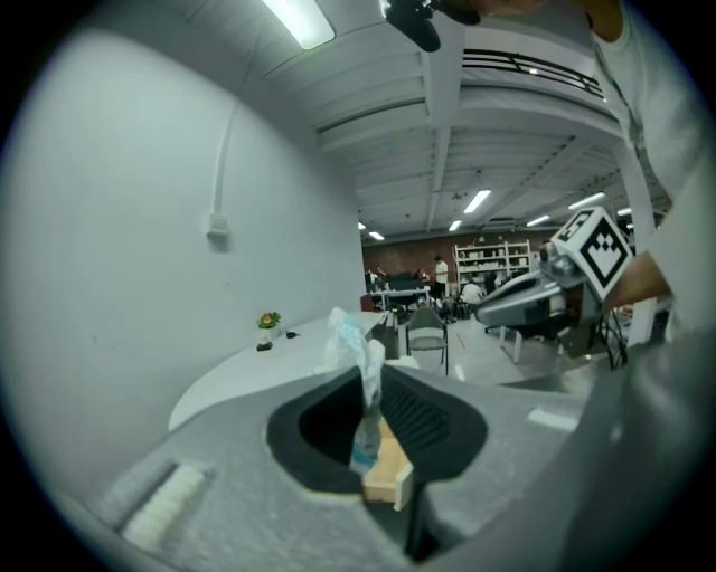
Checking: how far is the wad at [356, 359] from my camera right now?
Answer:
~0.11 meters
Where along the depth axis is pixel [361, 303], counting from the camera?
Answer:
~2.18 meters
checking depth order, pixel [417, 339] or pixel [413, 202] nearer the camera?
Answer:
Pixel [417, 339]
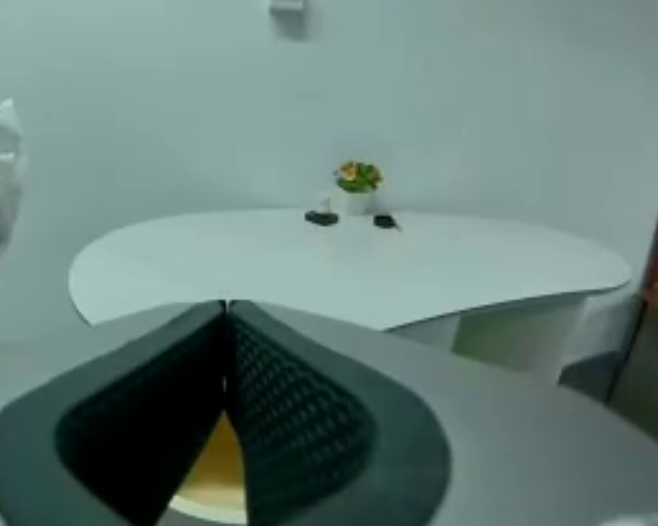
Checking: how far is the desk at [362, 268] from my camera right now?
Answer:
~0.77 meters
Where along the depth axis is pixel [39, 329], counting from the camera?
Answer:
~1.06 meters
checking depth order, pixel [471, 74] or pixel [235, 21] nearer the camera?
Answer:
Pixel [235, 21]
